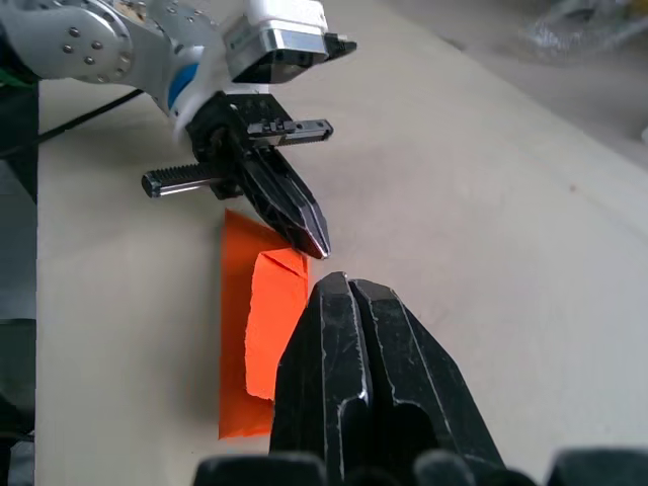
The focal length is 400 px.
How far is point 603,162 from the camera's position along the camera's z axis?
0.281 m

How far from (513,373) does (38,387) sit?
0.224 metres

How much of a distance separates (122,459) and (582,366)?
0.691 feet

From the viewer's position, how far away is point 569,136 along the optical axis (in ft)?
0.993

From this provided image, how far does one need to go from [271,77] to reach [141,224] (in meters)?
0.125

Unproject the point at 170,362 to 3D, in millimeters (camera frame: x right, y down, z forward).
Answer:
(-75, 60, 193)

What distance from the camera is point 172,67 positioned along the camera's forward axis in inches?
9.19

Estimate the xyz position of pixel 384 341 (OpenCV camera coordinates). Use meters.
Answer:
(0.010, 0.017, 0.068)

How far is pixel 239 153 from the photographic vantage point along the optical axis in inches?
8.56

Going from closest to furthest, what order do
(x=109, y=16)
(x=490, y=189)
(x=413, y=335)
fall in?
1. (x=413, y=335)
2. (x=109, y=16)
3. (x=490, y=189)

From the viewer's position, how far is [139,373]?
0.191m

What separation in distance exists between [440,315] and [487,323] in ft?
0.076

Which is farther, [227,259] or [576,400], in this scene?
[227,259]

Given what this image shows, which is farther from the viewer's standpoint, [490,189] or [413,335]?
[490,189]

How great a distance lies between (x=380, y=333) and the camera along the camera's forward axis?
0.070m

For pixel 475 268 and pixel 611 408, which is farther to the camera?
pixel 475 268

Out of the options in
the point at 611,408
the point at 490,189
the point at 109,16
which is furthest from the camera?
the point at 490,189

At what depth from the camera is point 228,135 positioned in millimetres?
223

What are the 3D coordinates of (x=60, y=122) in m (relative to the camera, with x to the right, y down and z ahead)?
(-0.209, -0.094, 0.310)

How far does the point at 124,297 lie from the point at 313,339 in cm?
18.6

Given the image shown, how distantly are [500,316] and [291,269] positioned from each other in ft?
0.364

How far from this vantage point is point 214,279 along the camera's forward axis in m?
0.224

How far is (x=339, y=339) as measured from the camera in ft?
0.221
